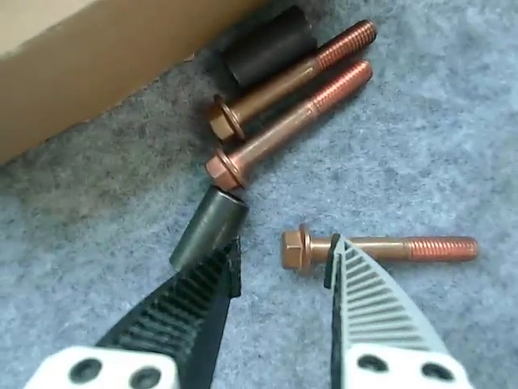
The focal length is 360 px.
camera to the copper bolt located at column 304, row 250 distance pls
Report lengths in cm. It's 13.3 cm away.
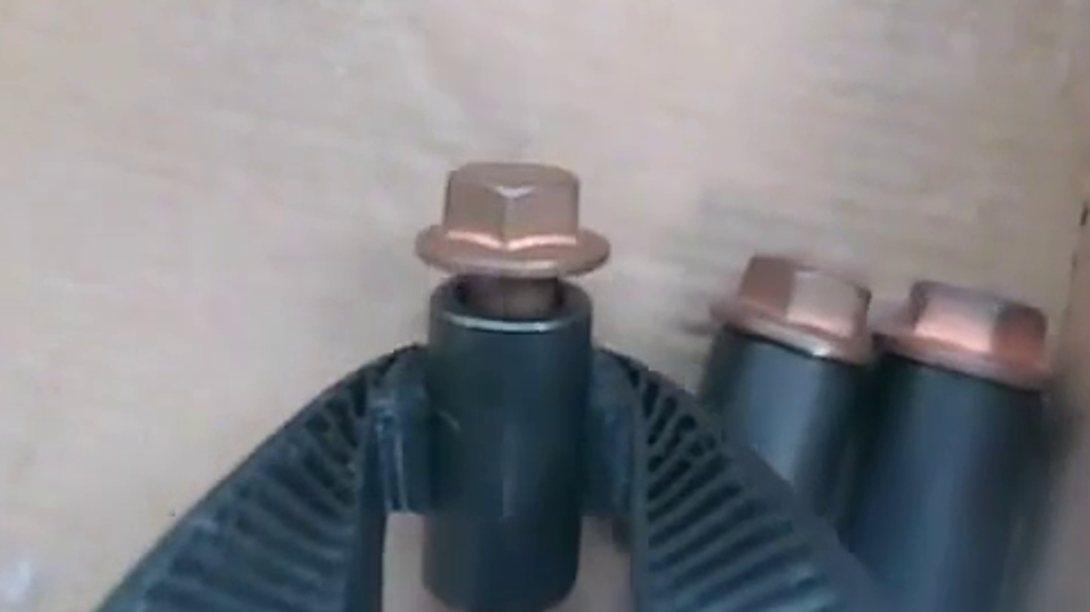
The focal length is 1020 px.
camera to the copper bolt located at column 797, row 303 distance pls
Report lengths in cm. It's 12.7 cm away.
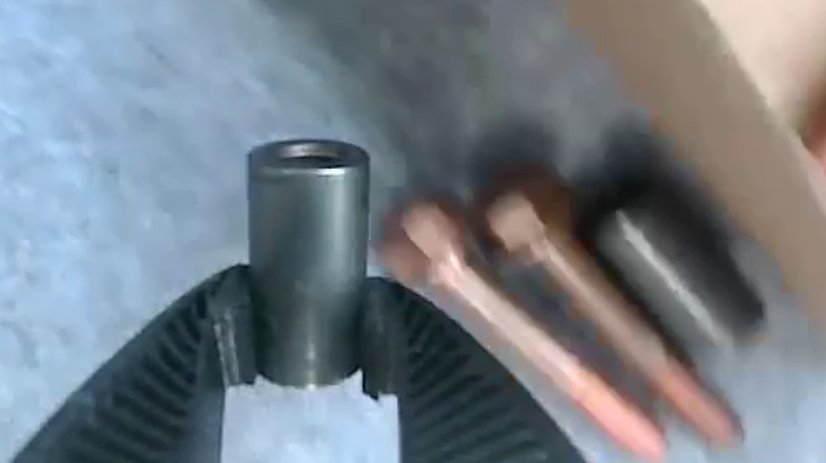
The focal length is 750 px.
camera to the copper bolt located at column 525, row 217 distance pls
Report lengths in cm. It's 13.6 cm away.
